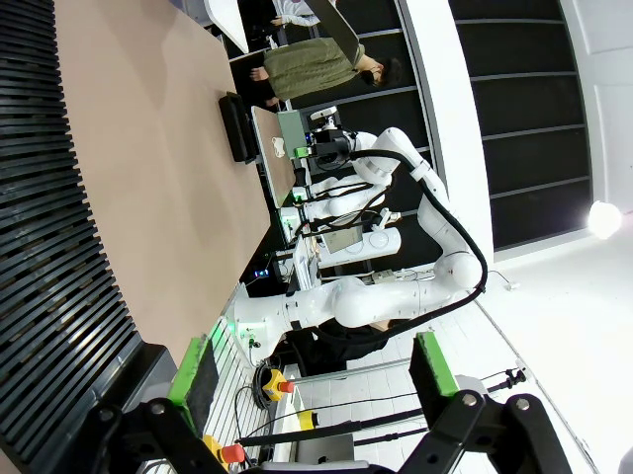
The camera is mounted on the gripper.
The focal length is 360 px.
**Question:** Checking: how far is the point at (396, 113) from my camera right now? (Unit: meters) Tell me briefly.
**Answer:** That's 4.61 metres.

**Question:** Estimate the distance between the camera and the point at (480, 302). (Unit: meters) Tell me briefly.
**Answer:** It's about 4.21 metres away.

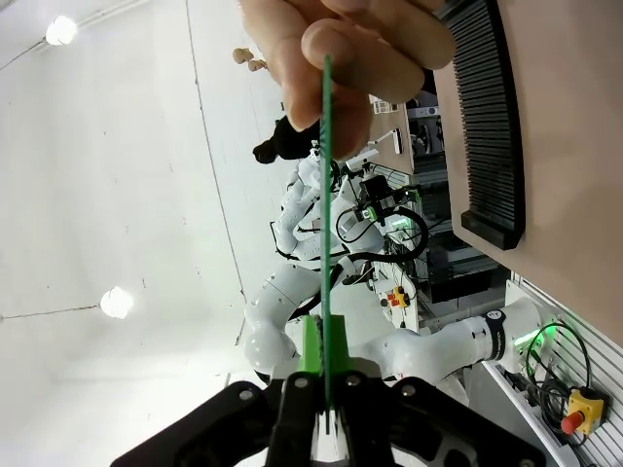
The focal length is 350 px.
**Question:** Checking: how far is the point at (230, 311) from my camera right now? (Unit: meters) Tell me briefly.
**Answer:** That's 5.37 metres.

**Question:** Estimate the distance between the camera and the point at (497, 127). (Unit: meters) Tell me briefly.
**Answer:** It's about 0.53 metres away.

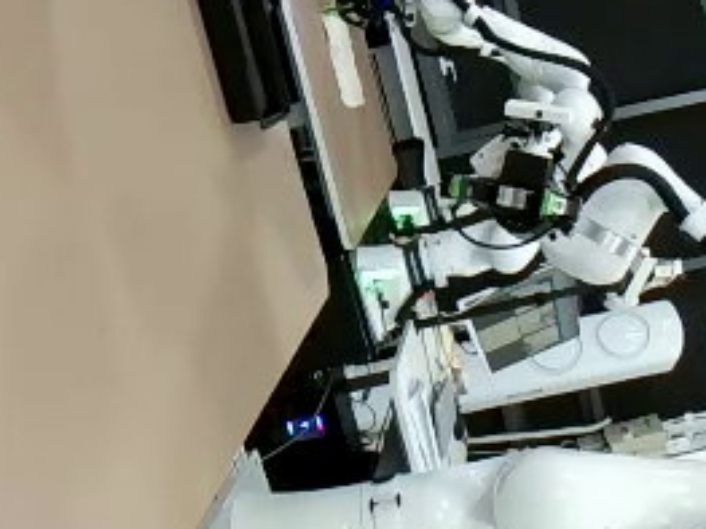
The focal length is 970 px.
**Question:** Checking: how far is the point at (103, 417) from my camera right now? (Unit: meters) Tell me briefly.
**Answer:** That's 0.50 metres.

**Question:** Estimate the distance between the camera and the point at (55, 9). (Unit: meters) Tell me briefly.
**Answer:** It's about 0.55 metres away.

